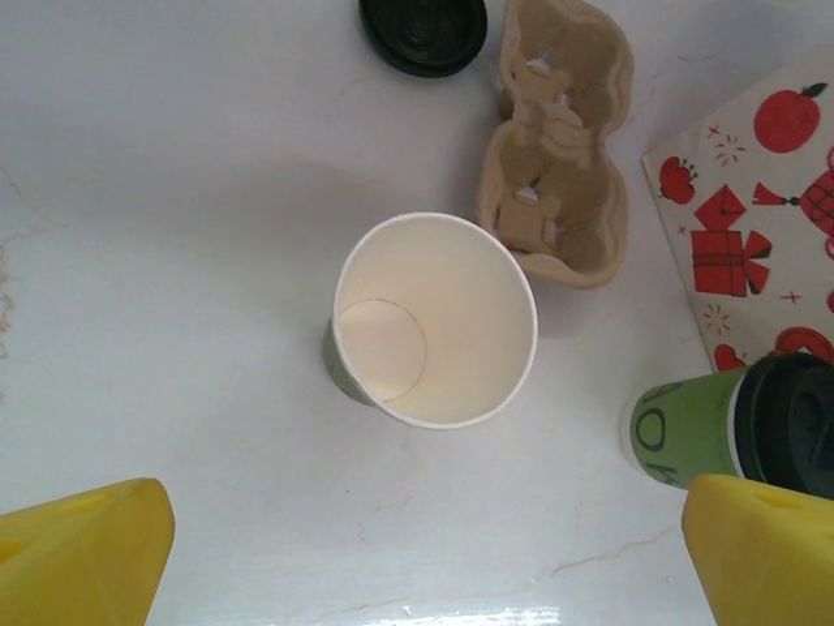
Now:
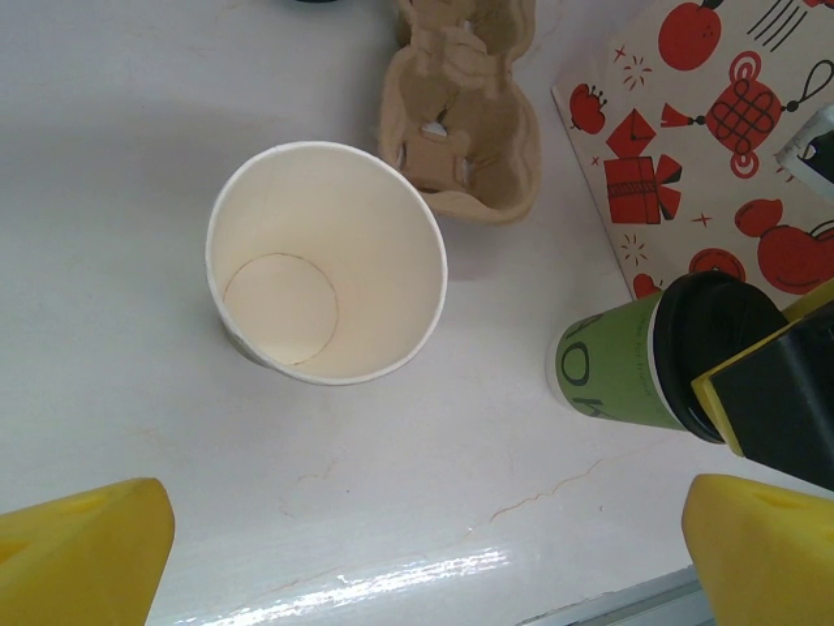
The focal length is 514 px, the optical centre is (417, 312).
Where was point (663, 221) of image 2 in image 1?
[750, 294]
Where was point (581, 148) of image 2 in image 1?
[668, 216]
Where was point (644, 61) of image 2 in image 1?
[738, 141]
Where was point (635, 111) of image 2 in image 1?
[726, 187]
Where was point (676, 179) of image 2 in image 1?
[766, 255]
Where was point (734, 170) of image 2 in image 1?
[828, 252]
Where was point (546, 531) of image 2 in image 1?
[609, 594]
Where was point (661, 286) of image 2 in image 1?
[744, 359]
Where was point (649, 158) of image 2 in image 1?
[738, 233]
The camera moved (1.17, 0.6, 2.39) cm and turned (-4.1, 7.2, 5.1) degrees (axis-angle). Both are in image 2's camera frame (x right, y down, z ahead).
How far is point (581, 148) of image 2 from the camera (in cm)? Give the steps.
Match in image 1: (668, 216)
Lens distortion: small
Corrected for the turn = (668, 216) rotated by (4.1, -7.2, -5.1) degrees = (585, 165)
Parallax in y = 165 - 148 = 17 px
Pixels from centre = 165 - 312 = -147 px
Depth = (focal length * move down - pixels from centre * move ahead) / parallax = (514 * 0.6 - (-147) * 2.39) / 17 = (308.4 - (-351.33)) / 17 = 659.73 / 17 = 38.8 cm
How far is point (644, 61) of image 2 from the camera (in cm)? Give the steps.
Match in image 1: (738, 141)
Lens distortion: small
Corrected for the turn = (738, 141) rotated by (4.1, -7.2, -5.1) degrees = (645, 88)
Parallax in y = 88 - 61 = 27 px
Pixels from centre = 88 - 312 = -224 px
Depth = (focal length * move down - pixels from centre * move ahead) / parallax = (514 * 0.6 - (-224) * 2.39) / 27 = (308.4 - (-535.36)) / 27 = 843.76 / 27 = 31.3 cm
